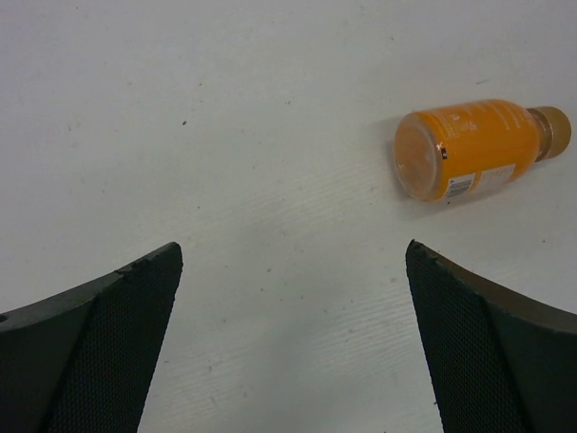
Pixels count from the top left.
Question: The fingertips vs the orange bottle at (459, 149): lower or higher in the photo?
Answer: lower

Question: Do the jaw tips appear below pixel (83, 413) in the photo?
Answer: no

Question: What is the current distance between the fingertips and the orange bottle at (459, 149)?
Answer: roughly 0.14 meters

